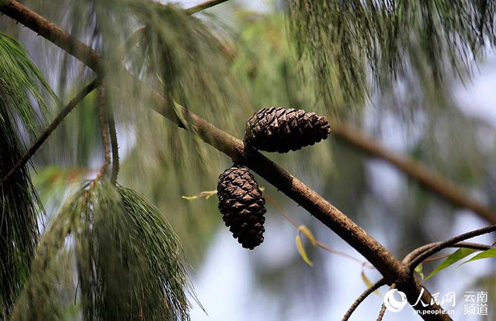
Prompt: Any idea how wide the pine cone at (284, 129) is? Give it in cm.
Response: 3.4

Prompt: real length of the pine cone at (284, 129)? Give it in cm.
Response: 6.6

